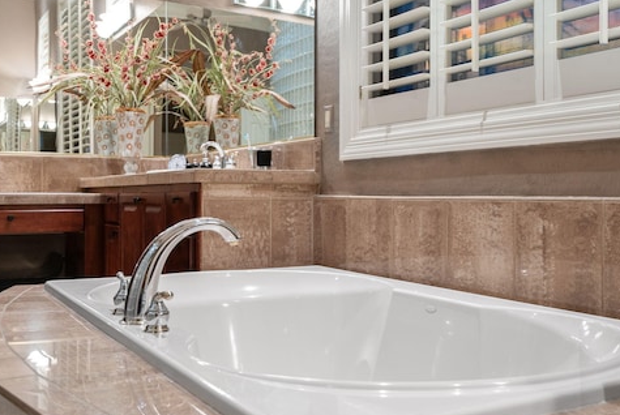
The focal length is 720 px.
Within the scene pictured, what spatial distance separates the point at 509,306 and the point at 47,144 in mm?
3290

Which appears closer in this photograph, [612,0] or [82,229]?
[612,0]

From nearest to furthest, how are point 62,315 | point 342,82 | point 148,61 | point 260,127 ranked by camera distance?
1. point 62,315
2. point 342,82
3. point 260,127
4. point 148,61

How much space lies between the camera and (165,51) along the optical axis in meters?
4.21

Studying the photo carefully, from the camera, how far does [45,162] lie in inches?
167

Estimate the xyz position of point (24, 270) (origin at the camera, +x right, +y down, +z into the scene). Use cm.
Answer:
(-168, 37, 427)

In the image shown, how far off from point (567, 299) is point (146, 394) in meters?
1.12

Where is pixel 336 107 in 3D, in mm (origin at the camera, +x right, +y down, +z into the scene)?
(102, -385, 2786)

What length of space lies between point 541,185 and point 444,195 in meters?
0.40

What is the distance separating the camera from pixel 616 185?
1656 millimetres

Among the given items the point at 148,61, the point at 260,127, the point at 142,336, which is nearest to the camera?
the point at 142,336

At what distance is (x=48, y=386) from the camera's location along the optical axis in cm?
107

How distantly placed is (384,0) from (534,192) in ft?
3.02

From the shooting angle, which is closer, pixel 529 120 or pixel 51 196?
pixel 529 120

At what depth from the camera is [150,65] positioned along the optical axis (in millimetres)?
4117

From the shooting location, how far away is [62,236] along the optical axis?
14.3 ft

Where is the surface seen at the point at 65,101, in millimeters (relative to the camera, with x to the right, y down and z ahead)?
(-1439, -626, 4318)

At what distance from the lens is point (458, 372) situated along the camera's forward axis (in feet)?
5.87

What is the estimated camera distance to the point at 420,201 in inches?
88.5

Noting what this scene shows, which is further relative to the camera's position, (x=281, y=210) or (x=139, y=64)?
(x=139, y=64)

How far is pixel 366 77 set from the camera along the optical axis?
2.58 m

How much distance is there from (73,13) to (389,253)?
2827 mm

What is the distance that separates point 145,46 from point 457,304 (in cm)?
299
